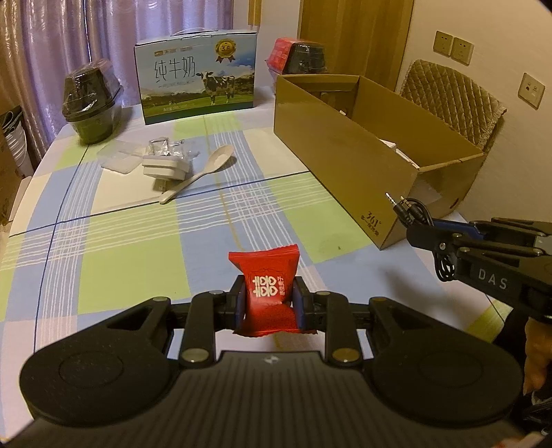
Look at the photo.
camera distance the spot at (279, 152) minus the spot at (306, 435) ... 0.43 metres
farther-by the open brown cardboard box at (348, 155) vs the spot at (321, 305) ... 0.21 metres
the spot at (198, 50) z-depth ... 0.45 metres
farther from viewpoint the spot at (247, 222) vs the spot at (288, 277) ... the spot at (247, 222)
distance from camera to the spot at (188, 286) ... 0.27 metres
